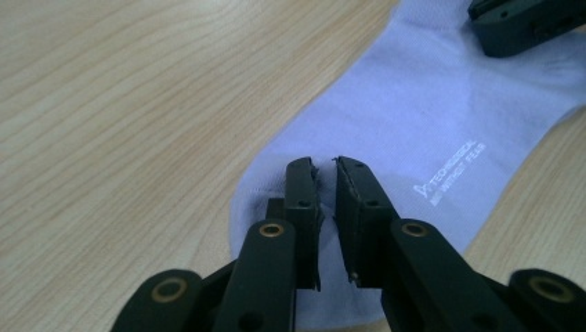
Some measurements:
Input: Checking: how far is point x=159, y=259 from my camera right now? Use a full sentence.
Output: The distance from the camera to point x=159, y=259 comes out to 11.1 cm.
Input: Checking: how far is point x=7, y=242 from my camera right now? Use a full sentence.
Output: The distance from the camera to point x=7, y=242 comes out to 11.2 cm.
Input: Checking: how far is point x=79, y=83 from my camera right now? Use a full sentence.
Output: The distance from the camera to point x=79, y=83 comes out to 14.0 cm.
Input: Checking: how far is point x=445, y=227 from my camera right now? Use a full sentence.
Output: The distance from the camera to point x=445, y=227 comes out to 9.9 cm.
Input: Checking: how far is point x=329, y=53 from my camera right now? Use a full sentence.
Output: The distance from the camera to point x=329, y=53 comes out to 15.1 cm.
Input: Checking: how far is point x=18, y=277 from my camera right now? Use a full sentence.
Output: The distance from the camera to point x=18, y=277 comes out to 10.8 cm.
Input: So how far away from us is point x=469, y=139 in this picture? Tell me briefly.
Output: Looking through the camera, point x=469, y=139 is about 12.2 cm away.
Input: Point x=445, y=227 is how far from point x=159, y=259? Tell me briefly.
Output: Point x=159, y=259 and point x=445, y=227 are 10.2 cm apart.
